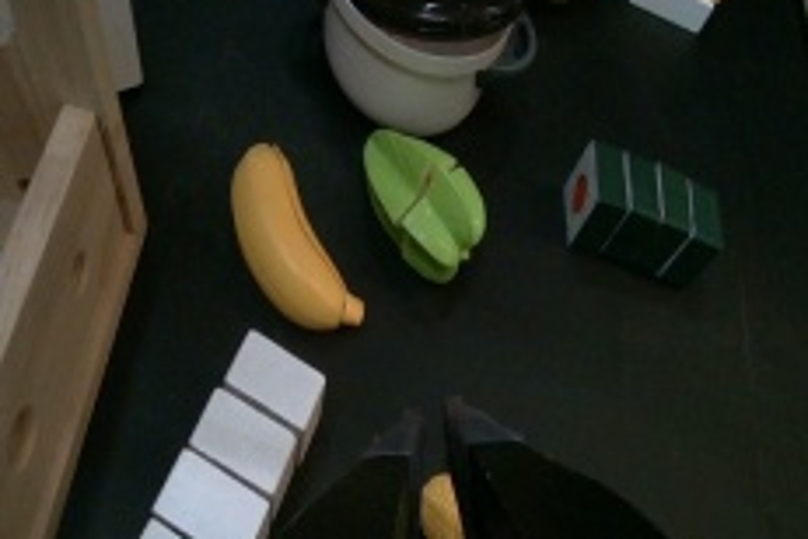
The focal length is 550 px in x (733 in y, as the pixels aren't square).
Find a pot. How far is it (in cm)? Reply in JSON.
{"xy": [404, 82], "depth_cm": 30.7}
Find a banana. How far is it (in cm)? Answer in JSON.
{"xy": [281, 250], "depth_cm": 26.4}
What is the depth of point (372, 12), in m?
0.285
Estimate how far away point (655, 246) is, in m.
0.337
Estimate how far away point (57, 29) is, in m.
0.182
